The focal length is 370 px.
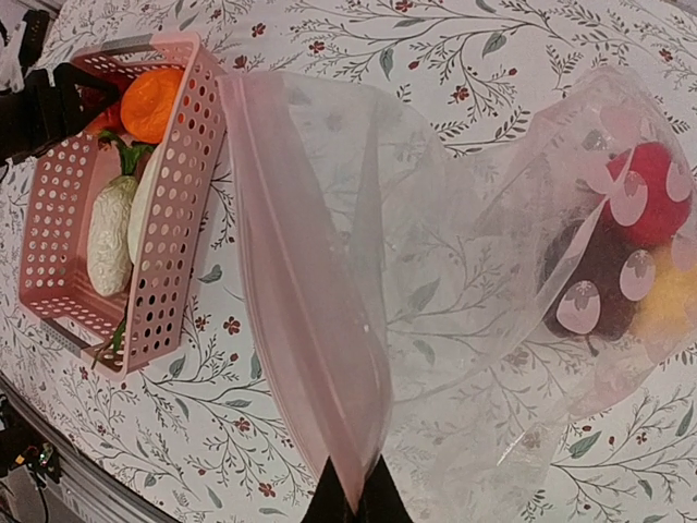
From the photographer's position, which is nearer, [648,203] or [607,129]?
[648,203]

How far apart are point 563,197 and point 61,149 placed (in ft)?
1.628

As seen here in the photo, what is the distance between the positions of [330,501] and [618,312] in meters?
0.268

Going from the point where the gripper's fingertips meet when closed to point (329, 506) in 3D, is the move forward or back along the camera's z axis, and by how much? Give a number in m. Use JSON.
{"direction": "back", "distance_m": 0.032}

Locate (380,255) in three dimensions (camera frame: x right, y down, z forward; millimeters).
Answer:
(23, -3, 284)

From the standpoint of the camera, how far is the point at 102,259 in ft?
1.013

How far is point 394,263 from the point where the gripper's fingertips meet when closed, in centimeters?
19.8

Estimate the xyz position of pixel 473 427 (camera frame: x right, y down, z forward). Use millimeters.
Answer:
(98, 134, 267)

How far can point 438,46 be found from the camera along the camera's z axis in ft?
0.912

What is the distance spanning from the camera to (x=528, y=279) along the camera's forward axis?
258 mm

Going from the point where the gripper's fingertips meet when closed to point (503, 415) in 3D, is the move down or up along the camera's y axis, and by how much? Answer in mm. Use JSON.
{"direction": "down", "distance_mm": 71}

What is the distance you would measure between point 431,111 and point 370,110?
0.166ft

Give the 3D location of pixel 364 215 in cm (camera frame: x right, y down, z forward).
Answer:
(1.1, -3.5, 28.9)

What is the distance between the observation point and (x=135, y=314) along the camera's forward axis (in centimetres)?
25.5

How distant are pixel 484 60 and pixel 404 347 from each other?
245 mm

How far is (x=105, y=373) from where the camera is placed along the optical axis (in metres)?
0.256

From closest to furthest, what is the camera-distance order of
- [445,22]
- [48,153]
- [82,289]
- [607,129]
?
1. [607,129]
2. [445,22]
3. [48,153]
4. [82,289]

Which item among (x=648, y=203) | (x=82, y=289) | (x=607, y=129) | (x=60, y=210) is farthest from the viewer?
(x=82, y=289)

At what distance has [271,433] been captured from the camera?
0.310 metres

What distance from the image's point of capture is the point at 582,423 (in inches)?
9.66

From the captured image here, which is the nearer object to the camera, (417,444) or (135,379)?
(417,444)

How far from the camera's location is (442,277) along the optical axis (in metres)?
0.275

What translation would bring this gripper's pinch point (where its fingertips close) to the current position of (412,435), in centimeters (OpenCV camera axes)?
(4.8, 8.9, 18.1)

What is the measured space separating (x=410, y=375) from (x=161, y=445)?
0.951 feet

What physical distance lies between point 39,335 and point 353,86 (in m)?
0.535

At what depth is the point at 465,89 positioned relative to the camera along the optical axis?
27.3 cm

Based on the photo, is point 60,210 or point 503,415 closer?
point 503,415
